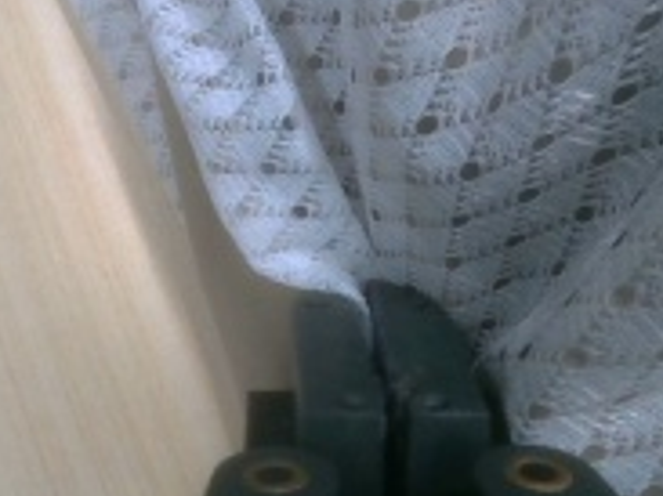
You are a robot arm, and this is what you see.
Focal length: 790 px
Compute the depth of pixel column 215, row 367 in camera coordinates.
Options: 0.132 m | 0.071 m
0.132 m
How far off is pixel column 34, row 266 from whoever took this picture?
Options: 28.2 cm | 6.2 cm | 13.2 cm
13.2 cm
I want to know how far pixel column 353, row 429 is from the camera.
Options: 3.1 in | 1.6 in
3.1 in
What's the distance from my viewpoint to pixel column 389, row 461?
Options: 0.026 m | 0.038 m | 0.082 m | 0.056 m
0.082 m
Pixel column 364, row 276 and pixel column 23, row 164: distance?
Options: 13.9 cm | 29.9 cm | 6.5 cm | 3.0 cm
6.5 cm
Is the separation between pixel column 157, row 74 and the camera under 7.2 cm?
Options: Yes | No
No
